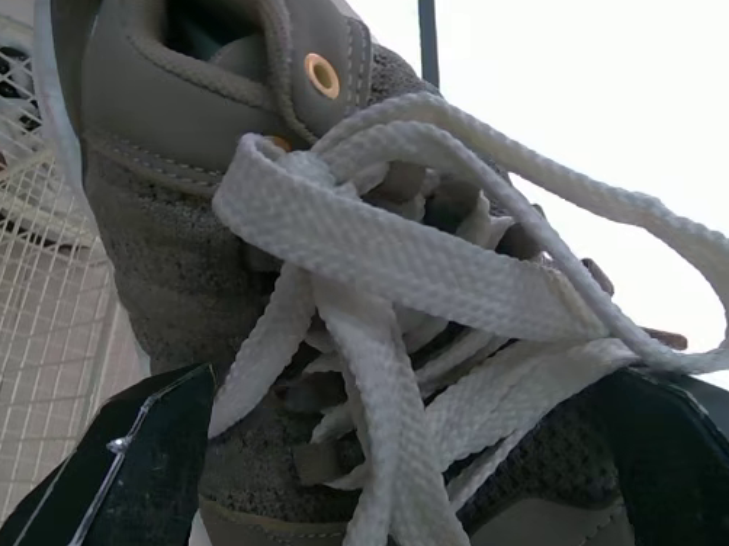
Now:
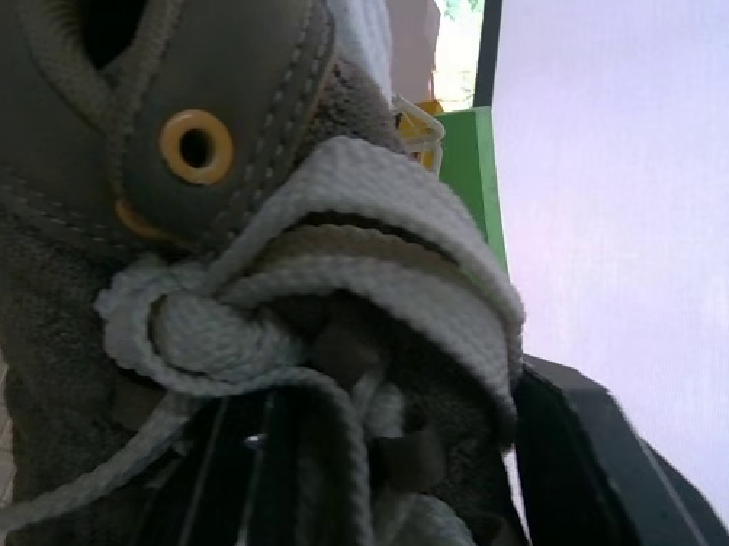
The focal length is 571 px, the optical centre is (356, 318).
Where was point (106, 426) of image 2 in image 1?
on the gripper
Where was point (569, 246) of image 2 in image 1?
hidden
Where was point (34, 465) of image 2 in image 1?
on the gripper
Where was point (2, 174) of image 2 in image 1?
moved
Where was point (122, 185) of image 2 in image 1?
on the gripper
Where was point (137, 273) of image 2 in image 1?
moved
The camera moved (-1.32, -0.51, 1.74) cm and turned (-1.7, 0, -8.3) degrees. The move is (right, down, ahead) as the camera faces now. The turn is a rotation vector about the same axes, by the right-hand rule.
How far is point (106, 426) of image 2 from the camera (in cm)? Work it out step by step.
In image 1: it moves with the camera, so can't triangulate
Depth ≈ 7.6 cm
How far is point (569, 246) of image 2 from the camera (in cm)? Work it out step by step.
In image 1: hidden, so can't triangulate
Depth ≈ 72.1 cm
